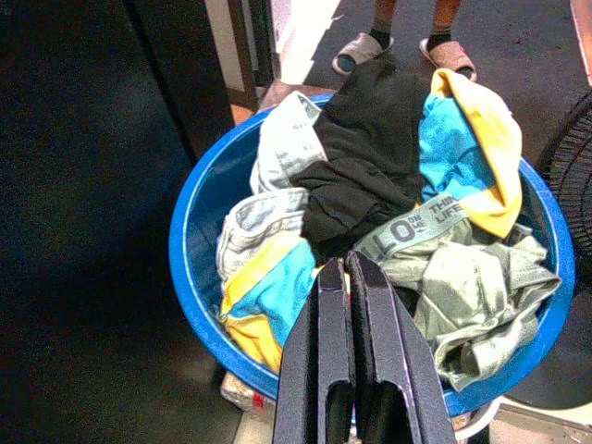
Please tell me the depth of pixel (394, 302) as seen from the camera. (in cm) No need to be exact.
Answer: About 8 cm from the camera.
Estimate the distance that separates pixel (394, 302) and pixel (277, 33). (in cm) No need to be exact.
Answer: 124 cm
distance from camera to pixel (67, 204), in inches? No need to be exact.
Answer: 9 in, roughly.
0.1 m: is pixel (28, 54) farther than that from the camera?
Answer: yes
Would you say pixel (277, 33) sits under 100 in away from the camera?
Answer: yes
